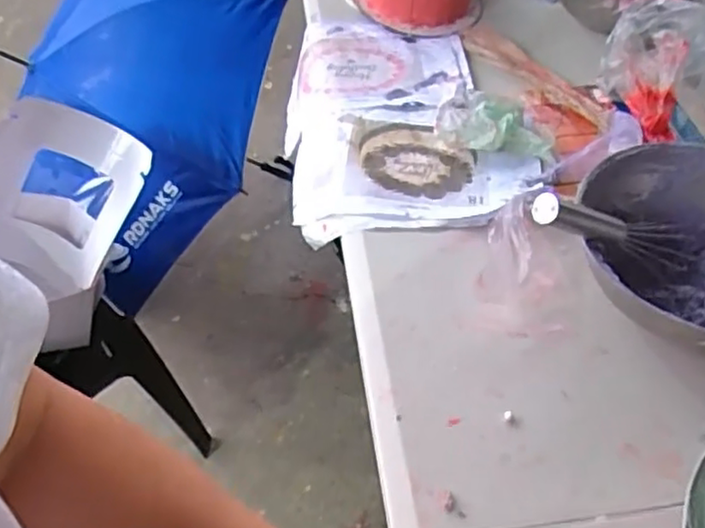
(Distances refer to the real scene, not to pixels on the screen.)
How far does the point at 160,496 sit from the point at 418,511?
25.3 cm

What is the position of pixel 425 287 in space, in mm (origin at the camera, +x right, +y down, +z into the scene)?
(74, 23, 672)

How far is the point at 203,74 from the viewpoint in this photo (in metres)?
1.23

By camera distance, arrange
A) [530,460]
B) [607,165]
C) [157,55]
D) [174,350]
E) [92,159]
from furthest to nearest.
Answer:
[174,350] → [157,55] → [92,159] → [607,165] → [530,460]

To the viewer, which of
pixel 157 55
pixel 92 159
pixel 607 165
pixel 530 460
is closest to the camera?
pixel 530 460

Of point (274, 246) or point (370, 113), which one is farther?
point (274, 246)

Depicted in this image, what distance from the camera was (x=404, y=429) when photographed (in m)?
0.58

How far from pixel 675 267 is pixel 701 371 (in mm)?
103

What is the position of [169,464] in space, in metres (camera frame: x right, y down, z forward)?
(-0.094, 0.103, 0.351)

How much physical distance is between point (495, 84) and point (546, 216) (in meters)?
0.44

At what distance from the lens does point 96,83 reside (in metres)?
1.20

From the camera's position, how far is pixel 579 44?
0.94m

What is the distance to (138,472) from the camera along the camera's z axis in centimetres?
34.3

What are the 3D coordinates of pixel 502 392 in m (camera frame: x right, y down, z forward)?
(0.136, 0.116, 0.608)

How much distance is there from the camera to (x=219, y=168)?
115.4 centimetres

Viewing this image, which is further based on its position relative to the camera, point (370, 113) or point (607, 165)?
point (370, 113)

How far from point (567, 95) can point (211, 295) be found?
3.262 feet

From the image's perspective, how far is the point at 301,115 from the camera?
922 millimetres

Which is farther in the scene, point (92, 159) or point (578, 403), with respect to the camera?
point (92, 159)

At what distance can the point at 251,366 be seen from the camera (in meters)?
1.52

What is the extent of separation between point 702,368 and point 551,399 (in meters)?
0.15

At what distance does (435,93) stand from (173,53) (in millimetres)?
611

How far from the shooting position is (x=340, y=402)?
56.85 inches
